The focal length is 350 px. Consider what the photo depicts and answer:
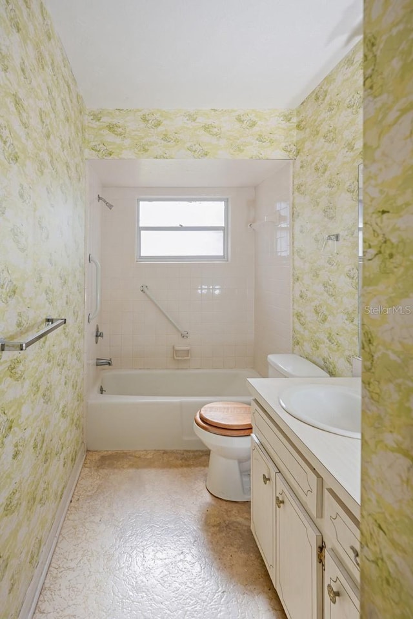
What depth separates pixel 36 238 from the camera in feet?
4.59

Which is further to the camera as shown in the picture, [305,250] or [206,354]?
[206,354]

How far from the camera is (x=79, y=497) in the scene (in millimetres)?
2055

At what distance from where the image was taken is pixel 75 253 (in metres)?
2.21

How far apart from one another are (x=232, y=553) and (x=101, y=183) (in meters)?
2.96

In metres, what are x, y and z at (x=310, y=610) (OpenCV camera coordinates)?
(0.29, 0.84, 0.99)

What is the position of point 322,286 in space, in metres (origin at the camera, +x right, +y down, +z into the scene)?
(0.71, -0.14, 2.16)

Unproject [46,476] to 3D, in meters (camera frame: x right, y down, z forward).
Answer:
(-0.71, 0.74, 1.57)

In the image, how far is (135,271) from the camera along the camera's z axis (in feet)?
11.2

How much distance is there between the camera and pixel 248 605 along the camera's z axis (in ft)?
4.54

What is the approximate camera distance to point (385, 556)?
1.51ft

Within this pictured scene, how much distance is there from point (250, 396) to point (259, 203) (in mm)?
1747

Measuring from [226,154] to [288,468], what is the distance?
2187mm

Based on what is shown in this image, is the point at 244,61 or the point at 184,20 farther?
the point at 244,61

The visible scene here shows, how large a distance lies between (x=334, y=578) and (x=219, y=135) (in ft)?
8.44

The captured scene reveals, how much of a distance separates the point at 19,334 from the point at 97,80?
5.70ft

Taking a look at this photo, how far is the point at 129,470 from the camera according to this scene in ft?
7.73

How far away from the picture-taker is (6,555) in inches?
44.4

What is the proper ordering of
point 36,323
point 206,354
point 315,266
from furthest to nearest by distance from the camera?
point 206,354, point 315,266, point 36,323

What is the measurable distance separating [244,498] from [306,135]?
2332mm

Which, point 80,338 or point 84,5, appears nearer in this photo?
point 84,5

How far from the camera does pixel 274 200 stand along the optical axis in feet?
9.52

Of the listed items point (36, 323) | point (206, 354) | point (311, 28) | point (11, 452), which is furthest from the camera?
point (206, 354)
